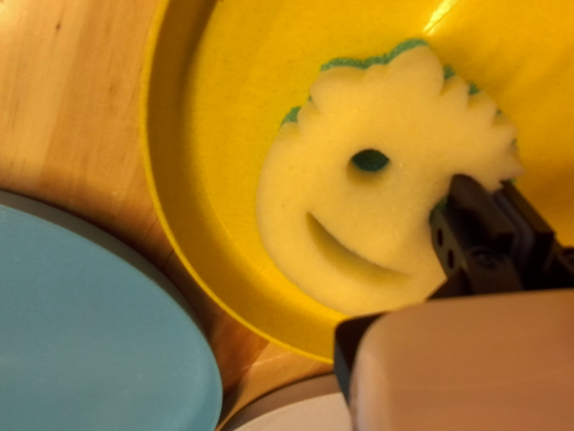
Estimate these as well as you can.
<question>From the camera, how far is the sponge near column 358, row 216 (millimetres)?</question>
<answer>152 millimeters</answer>
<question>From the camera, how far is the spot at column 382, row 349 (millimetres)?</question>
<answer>71 millimeters</answer>
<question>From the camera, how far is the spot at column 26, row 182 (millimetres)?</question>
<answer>196 millimeters</answer>
